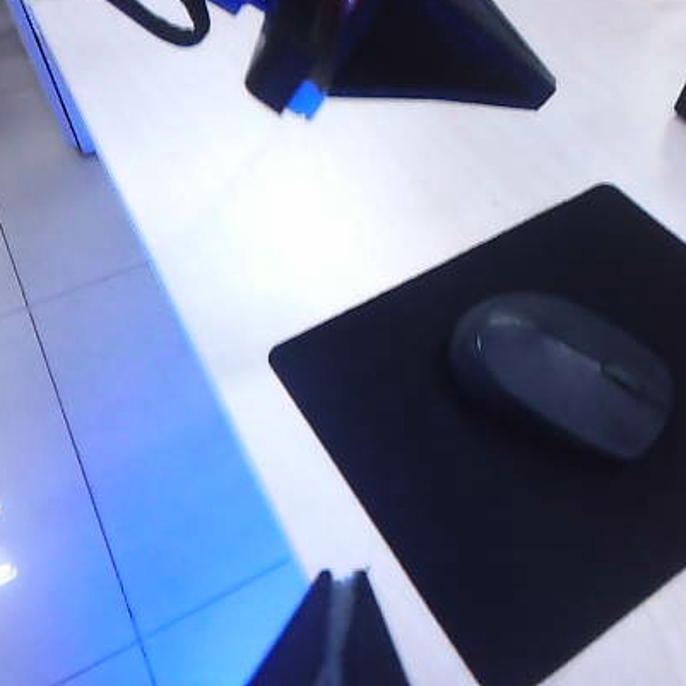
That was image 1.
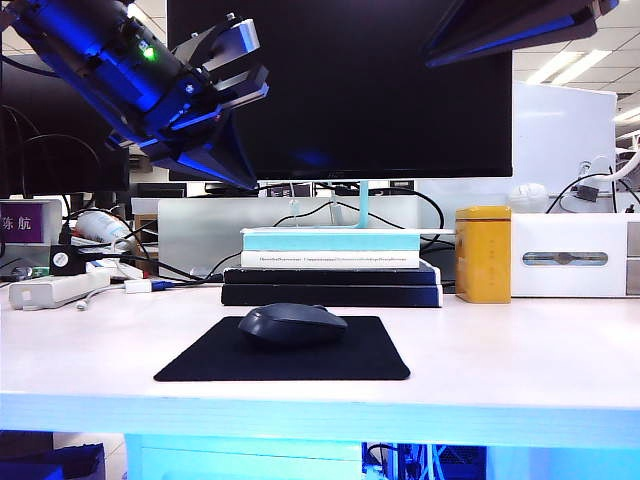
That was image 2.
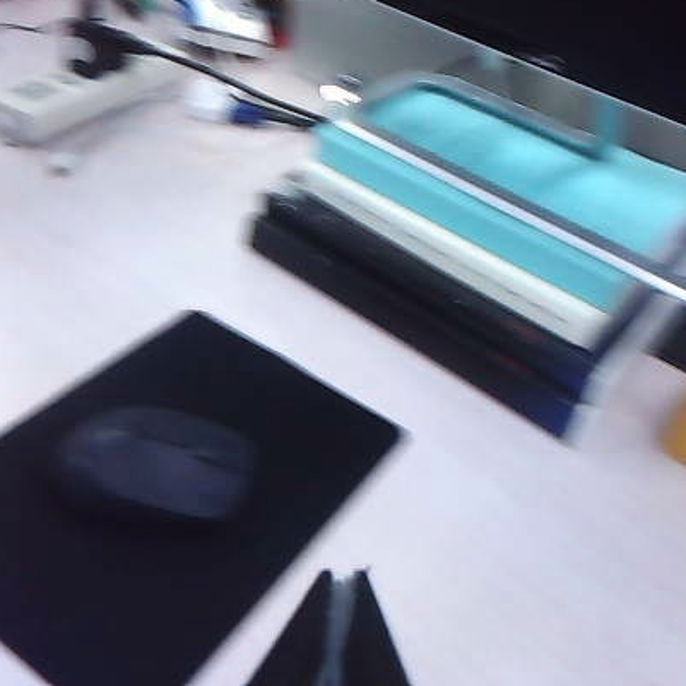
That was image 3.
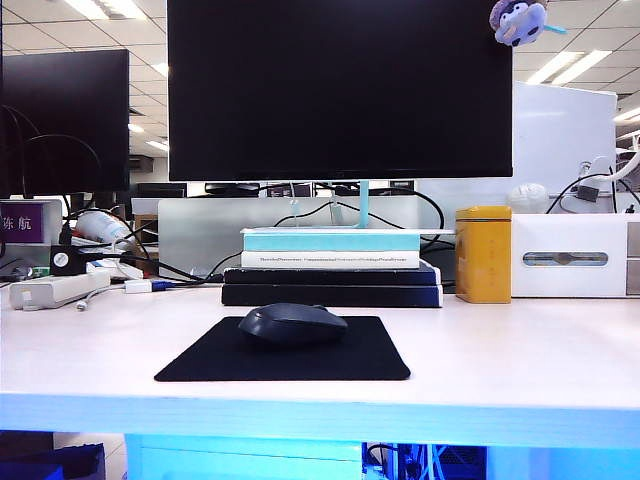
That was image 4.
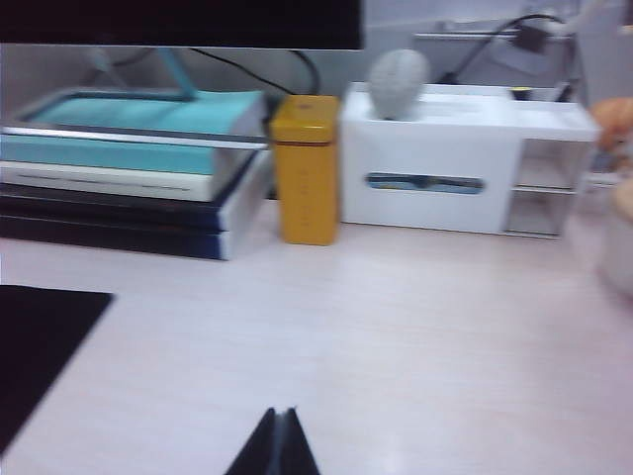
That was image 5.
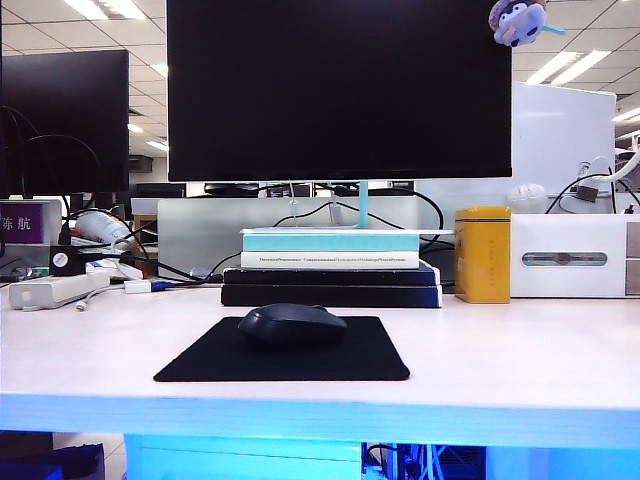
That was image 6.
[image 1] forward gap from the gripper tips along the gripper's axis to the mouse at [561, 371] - 19.6cm.
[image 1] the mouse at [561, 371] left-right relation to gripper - Right.
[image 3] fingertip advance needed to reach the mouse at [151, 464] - 22.1cm.
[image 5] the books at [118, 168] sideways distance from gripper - 21.4cm left.
